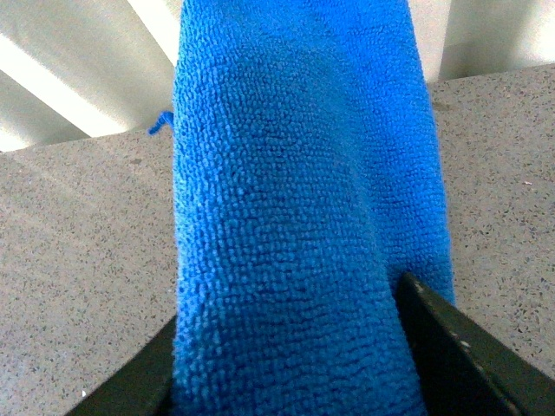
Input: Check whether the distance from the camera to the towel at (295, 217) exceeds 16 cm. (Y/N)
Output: N
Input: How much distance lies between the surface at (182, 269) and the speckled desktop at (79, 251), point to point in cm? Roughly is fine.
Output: approx. 30 cm
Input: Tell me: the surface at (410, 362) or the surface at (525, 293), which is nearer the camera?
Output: the surface at (410, 362)
